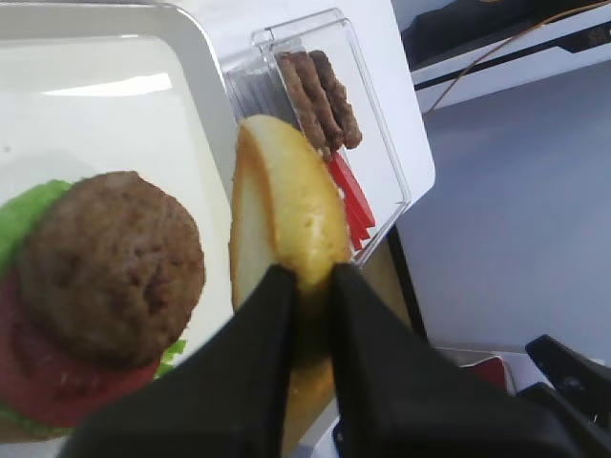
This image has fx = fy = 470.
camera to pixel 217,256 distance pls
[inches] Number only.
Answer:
12
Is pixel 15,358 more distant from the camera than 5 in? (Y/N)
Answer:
Y
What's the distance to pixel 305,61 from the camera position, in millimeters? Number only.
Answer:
351
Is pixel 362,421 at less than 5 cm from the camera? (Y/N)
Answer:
N
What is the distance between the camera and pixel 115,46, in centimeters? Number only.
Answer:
28
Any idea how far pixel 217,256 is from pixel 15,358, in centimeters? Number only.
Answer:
14
